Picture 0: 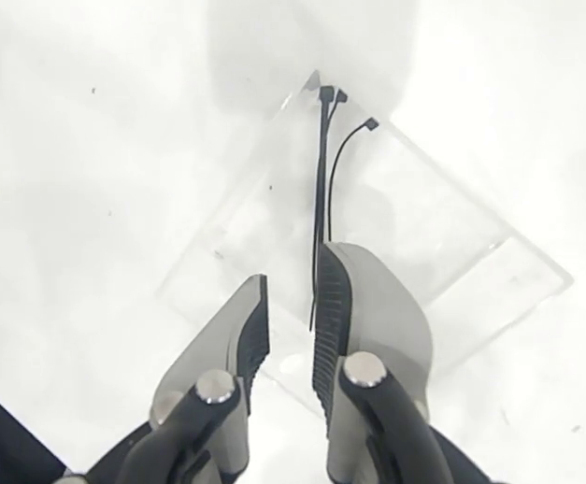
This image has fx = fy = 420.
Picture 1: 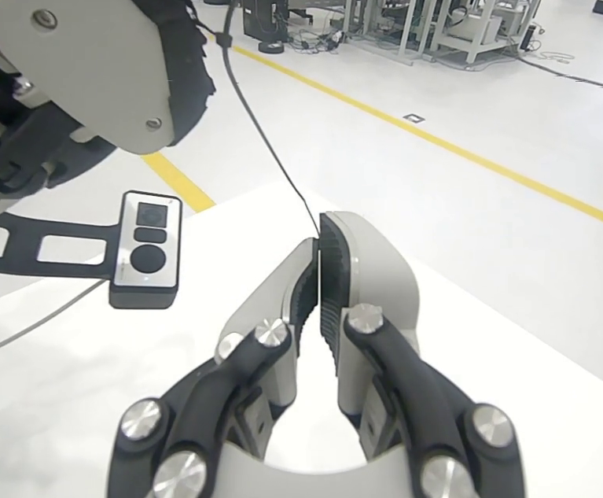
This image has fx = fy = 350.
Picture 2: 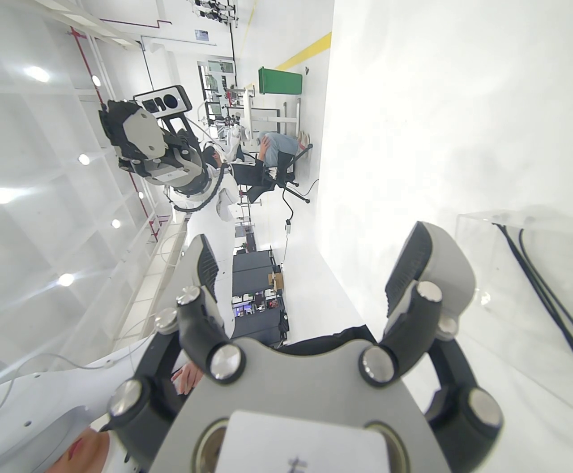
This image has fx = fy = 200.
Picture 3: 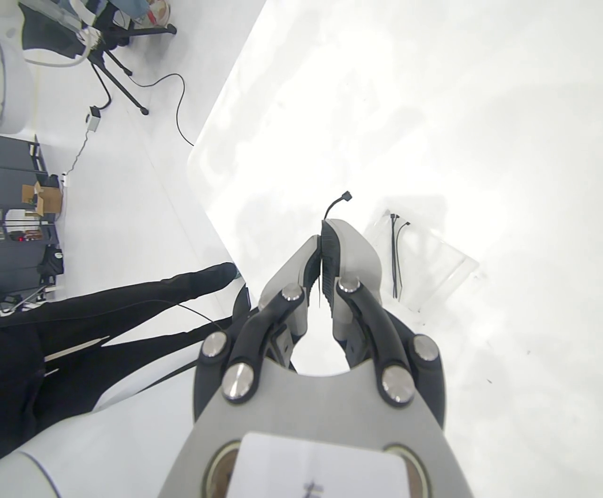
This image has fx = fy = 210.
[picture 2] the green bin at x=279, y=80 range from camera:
217.8 cm
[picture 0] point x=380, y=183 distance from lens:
15.7 cm
